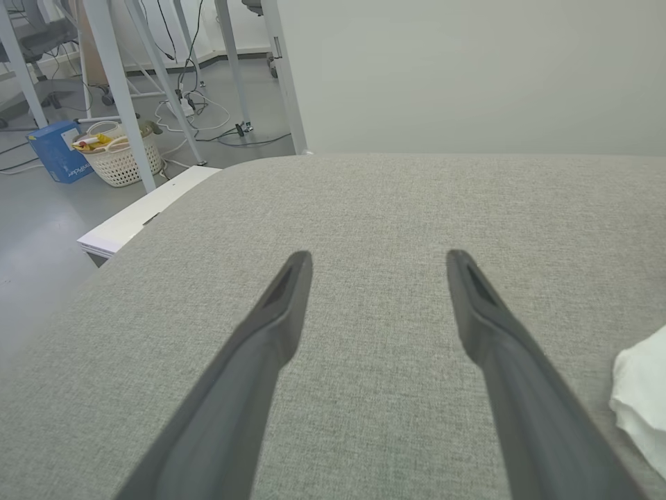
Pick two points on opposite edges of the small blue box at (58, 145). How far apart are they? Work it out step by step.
Real span ≈ 20.9 cm
Endpoints: (49, 125), (75, 181)
Apparent span = √((75 - 49)² + (181 - 125)²) = 62 px
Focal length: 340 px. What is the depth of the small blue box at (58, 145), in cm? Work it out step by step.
Distance from the camera = focal length · real span / apparent span = 340 · 20.9 / 62 = 114.6 cm
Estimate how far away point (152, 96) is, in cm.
215.0
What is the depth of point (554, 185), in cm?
30.0
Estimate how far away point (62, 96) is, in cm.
205.4
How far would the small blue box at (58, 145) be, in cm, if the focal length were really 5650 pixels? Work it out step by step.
Distance from the camera = focal length · real span / apparent span = 5650 · 20.9 / 62 = 1904.6 cm
